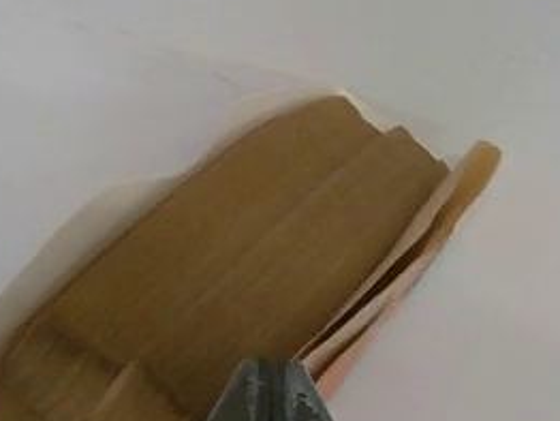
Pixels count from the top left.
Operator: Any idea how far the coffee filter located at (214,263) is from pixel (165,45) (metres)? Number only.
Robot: 0.108
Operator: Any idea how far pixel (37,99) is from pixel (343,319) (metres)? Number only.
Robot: 0.156
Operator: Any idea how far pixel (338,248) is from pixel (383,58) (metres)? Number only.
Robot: 0.078
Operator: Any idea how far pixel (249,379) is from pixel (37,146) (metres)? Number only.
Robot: 0.193
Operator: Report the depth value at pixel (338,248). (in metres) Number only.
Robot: 0.201
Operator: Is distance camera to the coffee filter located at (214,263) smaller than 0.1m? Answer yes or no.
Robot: no
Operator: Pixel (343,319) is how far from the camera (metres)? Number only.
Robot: 0.195
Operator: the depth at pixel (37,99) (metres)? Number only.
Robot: 0.296
